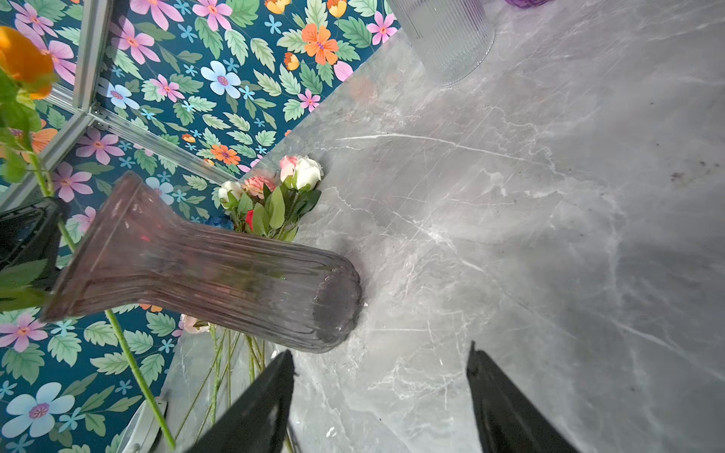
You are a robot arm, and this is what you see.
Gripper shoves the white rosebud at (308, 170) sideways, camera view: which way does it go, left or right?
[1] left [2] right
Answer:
1
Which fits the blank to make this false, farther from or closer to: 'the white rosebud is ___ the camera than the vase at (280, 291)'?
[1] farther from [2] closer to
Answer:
2
